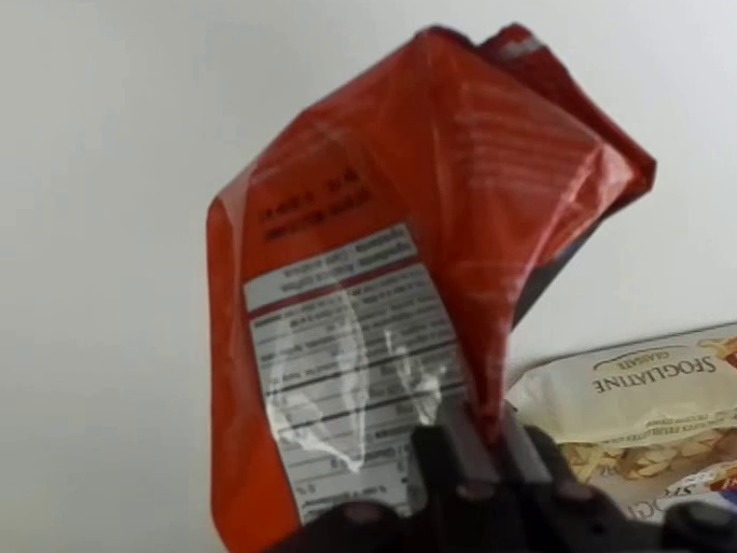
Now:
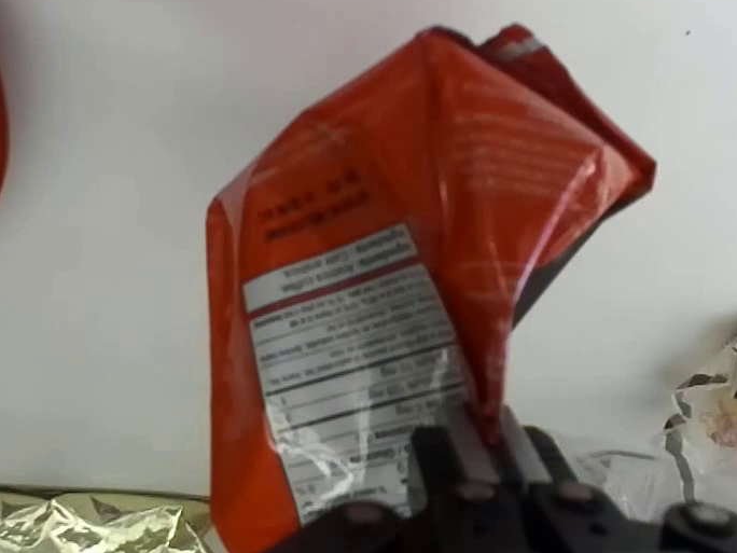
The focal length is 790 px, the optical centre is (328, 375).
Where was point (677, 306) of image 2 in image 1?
hidden
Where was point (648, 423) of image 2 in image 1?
hidden
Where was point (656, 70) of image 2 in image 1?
hidden
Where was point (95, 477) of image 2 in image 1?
out of view
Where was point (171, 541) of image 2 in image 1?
out of view
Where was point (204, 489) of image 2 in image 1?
out of view
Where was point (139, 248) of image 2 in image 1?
out of view
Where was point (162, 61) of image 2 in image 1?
out of view
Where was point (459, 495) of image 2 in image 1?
on the gripper
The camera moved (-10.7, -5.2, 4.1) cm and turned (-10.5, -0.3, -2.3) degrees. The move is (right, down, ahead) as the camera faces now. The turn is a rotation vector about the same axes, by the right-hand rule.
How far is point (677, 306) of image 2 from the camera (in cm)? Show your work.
In image 1: hidden, so can't triangulate
Estimated depth ≈ 41.0 cm
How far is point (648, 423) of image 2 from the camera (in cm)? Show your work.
In image 1: hidden, so can't triangulate
Estimated depth ≈ 55.2 cm
